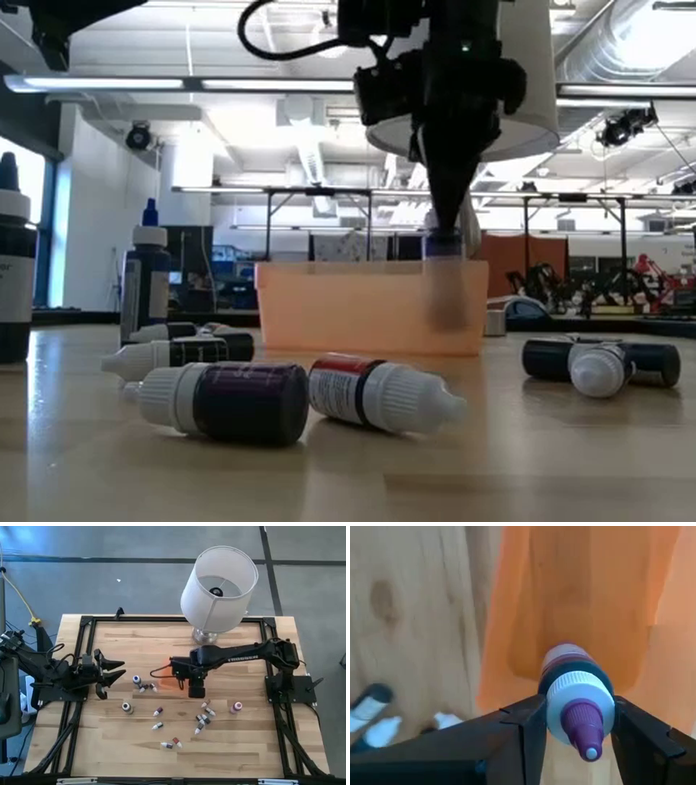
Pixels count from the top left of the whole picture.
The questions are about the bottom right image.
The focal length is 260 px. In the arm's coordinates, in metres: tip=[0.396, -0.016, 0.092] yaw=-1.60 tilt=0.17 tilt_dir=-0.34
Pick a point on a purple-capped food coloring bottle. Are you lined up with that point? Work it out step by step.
Purple-capped food coloring bottle: pixel (570, 697)
Spot straight below the gripper: (581, 705)
Offset right in the image ≈ -0.006 m
Offset up in the image ≈ 0.008 m
Image right, in the arm's axes = (cos(yaw), sin(yaw)) = (cos(-1.60), sin(-1.60)) = (-0.029, -1.000)
Image up, in the arm's axes = (-sin(yaw), cos(yaw)) = (1.000, -0.029)
Move = offset right × image right + offset up × image up = -0.006 × (-0.029, -1.000) + 0.008 × (1.000, -0.029) = (0.008, 0.006) m
Goal = tip + move = (0.396, -0.016) + (0.008, 0.006) = (0.404, -0.010) m
Length of the move = √(0.008² + 0.006²) = 0.010 m
Lined up (within 0.02 m)? 0.010 < 0.02, so yes
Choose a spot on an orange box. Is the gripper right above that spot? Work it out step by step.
Orange box: pixel (599, 590)
Spot straight below the gripper: (581, 705)
Offset right in the image ≈ 0.025 m
Offset up in the image ≈ 0.054 m
Image right, in the arm's axes = (cos(yaw), sin(yaw)) = (cos(-1.60), sin(-1.60)) = (-0.029, -1.000)
Image up, in the arm's axes = (-sin(yaw), cos(yaw)) = (1.000, -0.029)
Move = offset right × image right + offset up × image up = 0.025 × (-0.029, -1.000) + 0.054 × (1.000, -0.029) = (0.053, -0.027) m
Goal = tip + move = (0.396, -0.016) + (0.053, -0.027) = (0.449, -0.043) m
Length of the move = √(0.053² + (-0.027)²) = 0.059 m
Lined up (within 0.02 m)? 0.059 ≥ 0.02, so no
